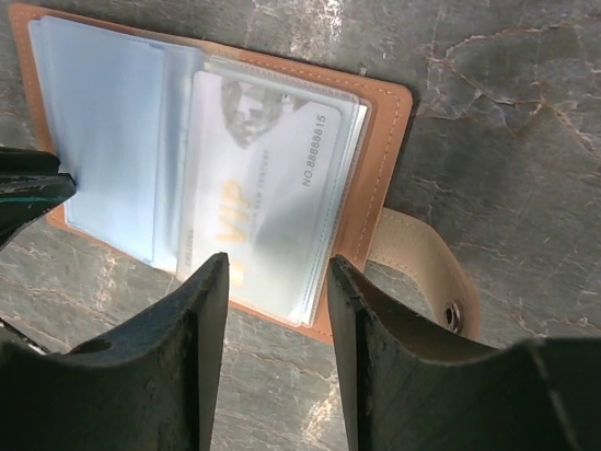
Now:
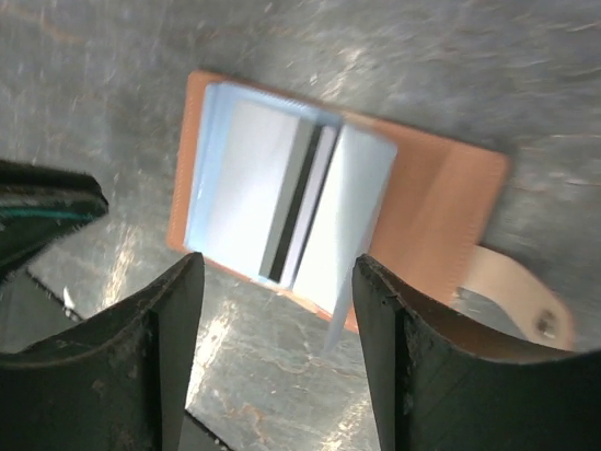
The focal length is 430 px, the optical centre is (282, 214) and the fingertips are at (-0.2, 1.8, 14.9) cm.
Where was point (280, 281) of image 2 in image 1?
[171, 259]
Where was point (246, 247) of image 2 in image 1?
[137, 227]
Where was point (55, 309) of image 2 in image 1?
out of view
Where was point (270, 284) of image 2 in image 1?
[163, 263]
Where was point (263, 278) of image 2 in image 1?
[156, 259]
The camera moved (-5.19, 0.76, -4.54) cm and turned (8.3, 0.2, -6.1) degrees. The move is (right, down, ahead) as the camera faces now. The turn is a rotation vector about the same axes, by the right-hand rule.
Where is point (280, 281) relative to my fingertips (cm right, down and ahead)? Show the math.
In image 1: (171, 259)
Lens distortion: small
Without the rotation = (171, 259) rotated by (-8.3, -0.2, 6.1) degrees = (159, 311)
Parallax in x = 159 - 280 = -121 px
Pixels from centre = 159 - 282 = -123 px
Depth = (focal length · move right - pixels from centre · move ahead) / parallax = (430 · (-5.19) - (-123) · (-4.54)) / (-121) = (-2231.7 - 558.42) / (-121) = -2790.12 / (-121) = 23.1 cm
Right of the camera = (x - centre x) · depth / focal length = (280 - 282) · 23.1 / 430 = -0.1 cm
Down from the camera = (y - centre y) · depth / focal length = (281 - 214) · 23.1 / 430 = 3.6 cm
From the fingertips = (right, down, depth) - fingertips = (-0.1, 3.6, 23.1) - (-0.2, 1.8, 14.9) = (0.1, 1.8, 8.2) cm
Between the fingers? no
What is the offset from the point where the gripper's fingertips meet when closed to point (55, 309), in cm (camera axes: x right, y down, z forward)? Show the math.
In image 1: out of view, so can't triangulate
Depth ≈ 32.9 cm
Right of the camera ≈ -17.6 cm
Down from the camera ≈ 7.4 cm
From the fingertips = (right, down, depth) - fingertips = (-17.6, 7.4, 32.9) - (-0.2, 1.8, 14.9) = (-17.4, 5.6, 18.0) cm
Between the fingers? no
